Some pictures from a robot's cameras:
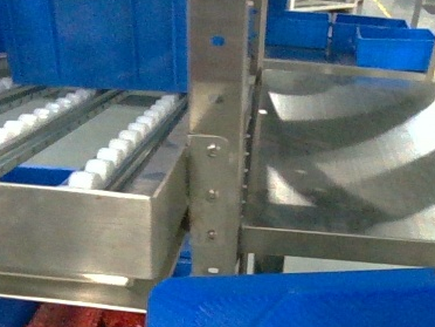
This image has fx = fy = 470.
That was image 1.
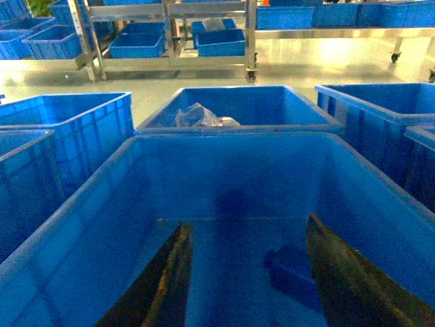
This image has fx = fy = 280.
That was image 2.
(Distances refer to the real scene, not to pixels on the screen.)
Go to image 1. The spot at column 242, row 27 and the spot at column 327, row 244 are 27 cm apart.
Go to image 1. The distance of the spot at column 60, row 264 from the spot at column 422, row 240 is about 39 cm.
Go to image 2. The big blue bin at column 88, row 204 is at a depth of 27 cm.
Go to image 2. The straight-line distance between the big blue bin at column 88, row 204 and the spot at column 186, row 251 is 22 cm.
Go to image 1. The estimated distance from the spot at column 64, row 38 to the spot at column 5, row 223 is 52 cm.
